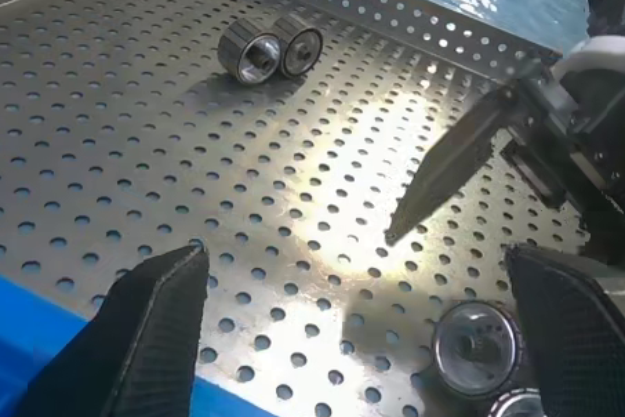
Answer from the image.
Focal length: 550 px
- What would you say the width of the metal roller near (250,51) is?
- Approximately 3.8 centimeters
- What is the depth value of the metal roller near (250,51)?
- Approximately 32.5 centimeters
